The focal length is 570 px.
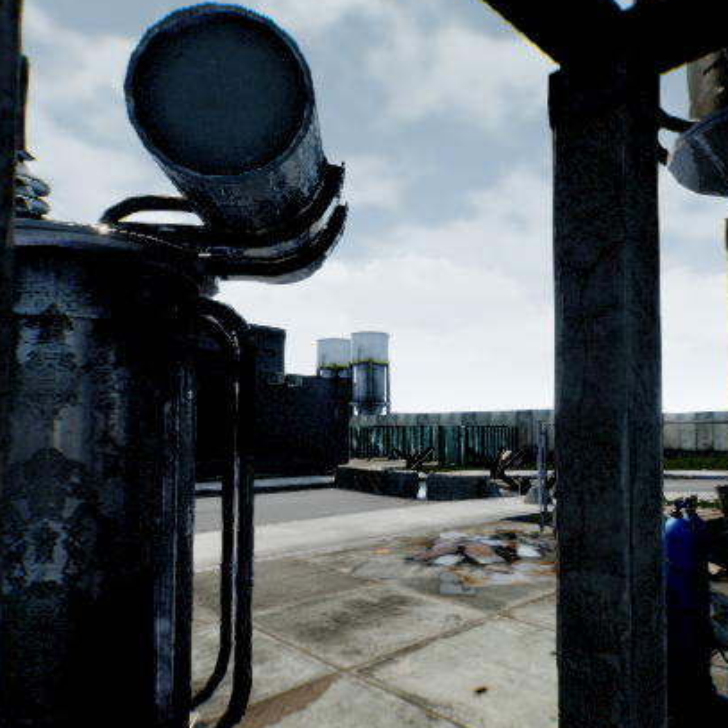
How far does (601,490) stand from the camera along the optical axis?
202 centimetres

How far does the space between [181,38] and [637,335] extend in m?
2.35

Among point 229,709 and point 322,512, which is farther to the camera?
point 322,512

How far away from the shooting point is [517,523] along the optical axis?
39.3ft

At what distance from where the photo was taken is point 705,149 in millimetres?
3492

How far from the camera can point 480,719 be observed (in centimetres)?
375

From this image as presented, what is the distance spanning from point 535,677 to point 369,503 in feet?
42.8

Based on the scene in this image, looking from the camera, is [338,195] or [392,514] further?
[392,514]

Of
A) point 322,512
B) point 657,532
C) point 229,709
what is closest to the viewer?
point 657,532

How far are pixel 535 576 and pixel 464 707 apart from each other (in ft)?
12.9

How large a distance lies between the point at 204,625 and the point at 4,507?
5.86 m

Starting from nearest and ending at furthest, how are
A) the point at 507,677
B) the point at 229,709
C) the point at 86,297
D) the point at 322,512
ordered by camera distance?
the point at 86,297 → the point at 229,709 → the point at 507,677 → the point at 322,512

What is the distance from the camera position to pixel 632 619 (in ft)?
6.19

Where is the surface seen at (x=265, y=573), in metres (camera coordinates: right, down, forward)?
(-1.35, 2.98, 8.08)

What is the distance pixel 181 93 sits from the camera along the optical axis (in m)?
2.73

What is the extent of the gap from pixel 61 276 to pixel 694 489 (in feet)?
75.2

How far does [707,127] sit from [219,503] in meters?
16.8

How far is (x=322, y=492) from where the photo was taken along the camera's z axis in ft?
67.0

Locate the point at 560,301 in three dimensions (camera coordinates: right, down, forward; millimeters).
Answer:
(793, -245, 2237)

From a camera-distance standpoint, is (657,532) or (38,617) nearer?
(657,532)

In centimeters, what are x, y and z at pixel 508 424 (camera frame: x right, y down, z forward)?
(1019, 432, 3874)

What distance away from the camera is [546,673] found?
4.43 meters

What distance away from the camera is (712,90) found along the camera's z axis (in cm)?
341
